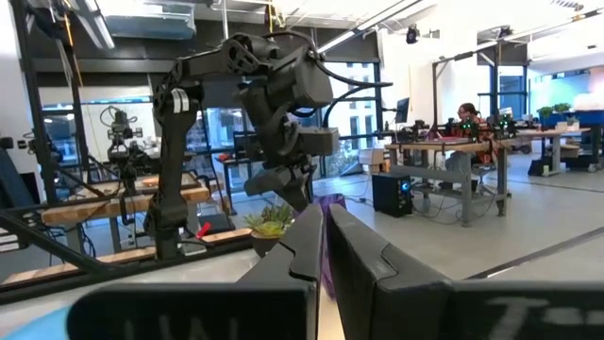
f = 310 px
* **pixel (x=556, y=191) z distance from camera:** 3.73 m
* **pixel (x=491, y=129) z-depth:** 3.00 m
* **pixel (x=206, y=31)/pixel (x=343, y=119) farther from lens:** Pixel (x=343, y=119)
